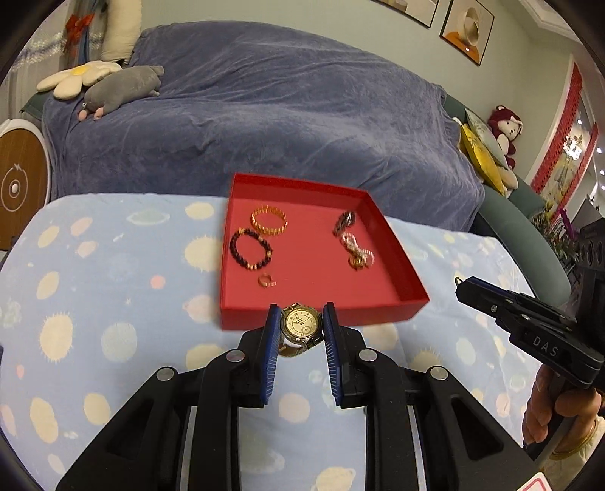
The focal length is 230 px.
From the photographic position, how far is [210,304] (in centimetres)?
23.8

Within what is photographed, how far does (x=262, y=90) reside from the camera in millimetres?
893

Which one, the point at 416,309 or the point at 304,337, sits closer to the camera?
the point at 304,337

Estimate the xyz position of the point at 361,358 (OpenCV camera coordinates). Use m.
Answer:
(0.020, 0.037, 0.075)

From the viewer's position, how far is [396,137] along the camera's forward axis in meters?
1.009

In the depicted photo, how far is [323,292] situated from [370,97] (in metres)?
1.227

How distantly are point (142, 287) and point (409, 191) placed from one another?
3.263ft

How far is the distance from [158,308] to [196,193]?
67.7 centimetres

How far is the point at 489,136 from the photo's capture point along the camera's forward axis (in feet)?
3.778

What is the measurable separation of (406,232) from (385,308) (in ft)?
0.810

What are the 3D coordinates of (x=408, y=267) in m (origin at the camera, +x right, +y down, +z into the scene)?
(0.143, 0.018, 0.299)

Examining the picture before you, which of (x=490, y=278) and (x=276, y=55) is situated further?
(x=276, y=55)

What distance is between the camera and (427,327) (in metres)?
0.290

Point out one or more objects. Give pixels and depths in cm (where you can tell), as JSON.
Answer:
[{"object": "gold bracelet", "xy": [269, 220]}, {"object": "blue-grey throw", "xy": [264, 113], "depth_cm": 79.4}, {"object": "gold wristwatch", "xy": [301, 326], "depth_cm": 11.1}, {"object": "dark beaded bracelet", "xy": [250, 247]}, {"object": "small ring", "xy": [266, 280]}, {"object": "red tray", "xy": [408, 281], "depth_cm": 29.6}]

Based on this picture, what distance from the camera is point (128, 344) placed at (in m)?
0.175

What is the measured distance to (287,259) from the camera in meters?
0.314

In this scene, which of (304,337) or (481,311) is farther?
(481,311)

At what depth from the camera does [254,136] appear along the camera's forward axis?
28.07 inches
